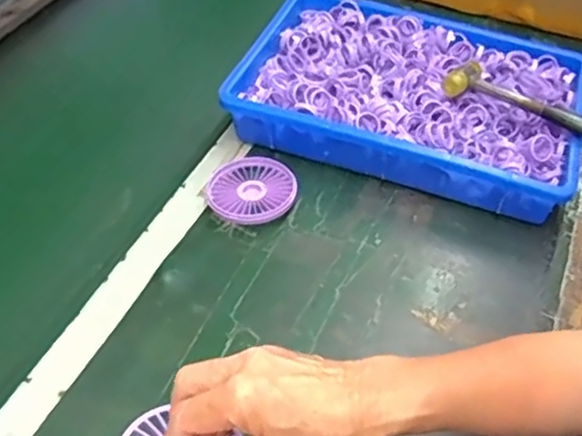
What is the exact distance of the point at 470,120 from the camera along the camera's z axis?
2.110 feet

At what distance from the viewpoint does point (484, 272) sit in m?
0.560

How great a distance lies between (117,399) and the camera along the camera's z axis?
477 millimetres

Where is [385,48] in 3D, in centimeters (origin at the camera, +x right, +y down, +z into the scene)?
(10.7, -19.1, 68.7)

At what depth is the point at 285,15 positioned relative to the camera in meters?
0.743

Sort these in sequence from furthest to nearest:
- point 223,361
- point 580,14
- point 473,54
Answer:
point 580,14 > point 473,54 > point 223,361

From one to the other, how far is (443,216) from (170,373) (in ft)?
1.000

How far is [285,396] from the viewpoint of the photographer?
0.337 m

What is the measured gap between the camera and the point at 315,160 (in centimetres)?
64.4

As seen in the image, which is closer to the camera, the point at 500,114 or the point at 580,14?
the point at 500,114

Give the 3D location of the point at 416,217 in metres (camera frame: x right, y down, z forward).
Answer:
(0.128, 0.000, 0.604)

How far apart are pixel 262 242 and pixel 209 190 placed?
0.078 meters

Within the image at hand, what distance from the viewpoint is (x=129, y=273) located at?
56.4 centimetres

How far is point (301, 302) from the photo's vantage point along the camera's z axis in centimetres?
53.6

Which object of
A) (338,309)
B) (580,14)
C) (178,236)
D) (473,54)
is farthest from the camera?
(580,14)

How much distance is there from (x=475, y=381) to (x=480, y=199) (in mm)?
282

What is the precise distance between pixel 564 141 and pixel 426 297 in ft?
0.754

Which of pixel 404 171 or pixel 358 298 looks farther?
pixel 404 171

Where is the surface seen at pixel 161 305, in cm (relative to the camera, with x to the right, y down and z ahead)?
(-11.2, 7.7, 53.6)

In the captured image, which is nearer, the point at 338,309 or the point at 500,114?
the point at 338,309

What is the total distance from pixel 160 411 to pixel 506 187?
1.210ft

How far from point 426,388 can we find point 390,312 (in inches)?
7.06

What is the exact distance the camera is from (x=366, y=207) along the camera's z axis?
61.3 cm
